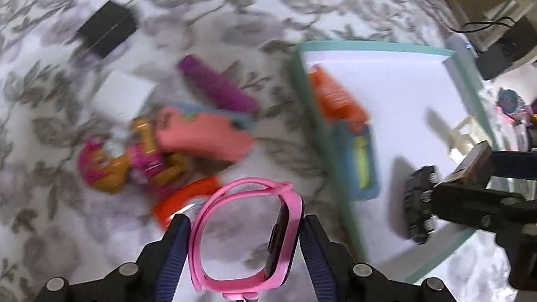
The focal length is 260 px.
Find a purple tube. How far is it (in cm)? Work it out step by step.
Pixel: (227, 97)
Edge pixels: (209, 98), (224, 77)
Span in pixels = sqrt((224 - 209)^2 + (98 - 77)^2) = 26 px
Physical span ≈ 2.1 cm
Distance from the camera = focal length * physical span / span in pixels = 260 * 2.1 / 26 = 21.0 cm
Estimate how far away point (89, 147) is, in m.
0.175
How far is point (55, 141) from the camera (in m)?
0.189
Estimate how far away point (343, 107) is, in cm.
20.2
